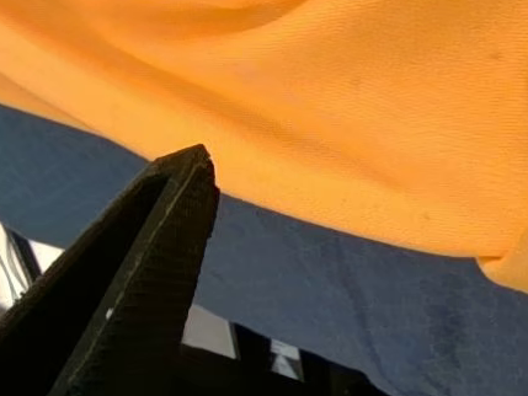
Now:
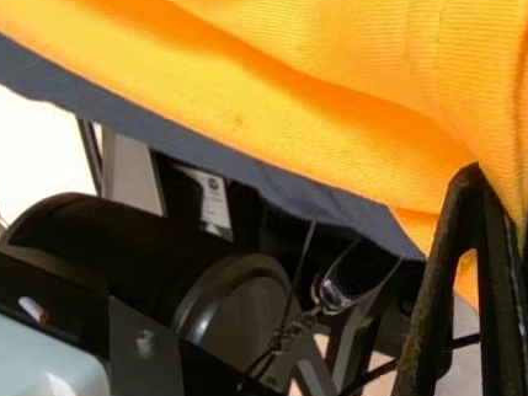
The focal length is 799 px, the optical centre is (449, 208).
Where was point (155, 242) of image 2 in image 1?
[237, 392]
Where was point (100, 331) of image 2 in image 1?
out of view
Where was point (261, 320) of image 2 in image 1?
out of view
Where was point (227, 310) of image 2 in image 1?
out of view
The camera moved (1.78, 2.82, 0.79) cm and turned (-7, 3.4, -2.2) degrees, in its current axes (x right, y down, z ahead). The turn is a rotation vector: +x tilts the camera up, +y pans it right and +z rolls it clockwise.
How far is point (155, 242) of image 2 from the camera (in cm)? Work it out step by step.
Same point in image 1: (237, 392)
Lens distortion: small
Corrected for the turn = (237, 392) rotated by (7, -3.4, 2.2) degrees = (185, 285)
Disparity in y = 285 - 242 = 43 px
Pixels from centre = 285 - 208 = 77 px
Depth = (focal length * move down - pixels from centre * move ahead) / disparity = (799 * 2.82 - 77 * 0.79) / 43 = (2253.18 - 60.83) / 43 = 2192.35 / 43 = 51.0 cm
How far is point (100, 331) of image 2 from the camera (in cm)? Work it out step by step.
Same point in image 1: out of view, so can't triangulate
Depth: about 41.6 cm
